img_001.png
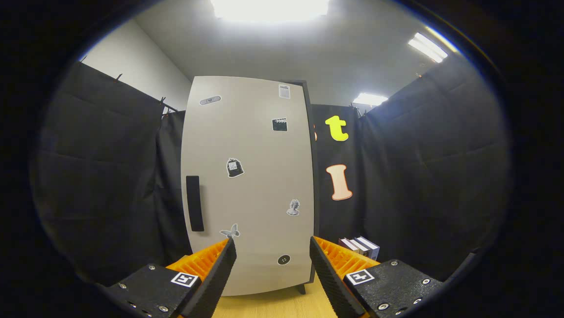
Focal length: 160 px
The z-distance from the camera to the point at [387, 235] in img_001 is 775 millimeters.
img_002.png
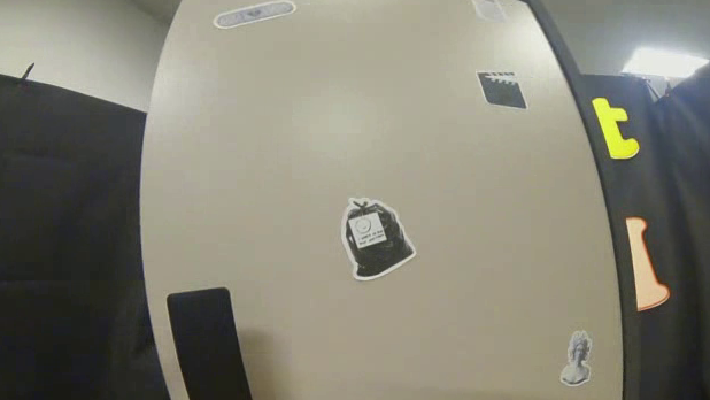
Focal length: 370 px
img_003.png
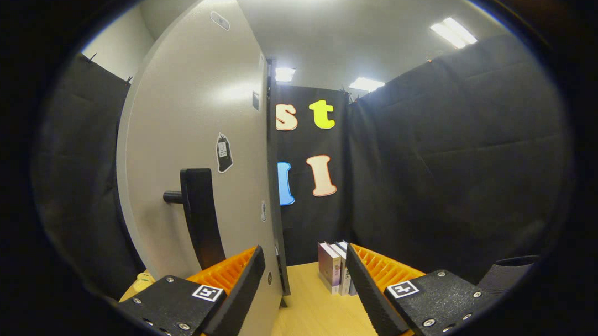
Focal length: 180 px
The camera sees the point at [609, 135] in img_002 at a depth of 883 millimeters.
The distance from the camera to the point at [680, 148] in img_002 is 758 millimeters.
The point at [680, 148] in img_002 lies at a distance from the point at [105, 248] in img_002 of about 1594 millimeters.
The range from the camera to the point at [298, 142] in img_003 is 1109 millimeters.
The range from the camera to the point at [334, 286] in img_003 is 512 millimeters.
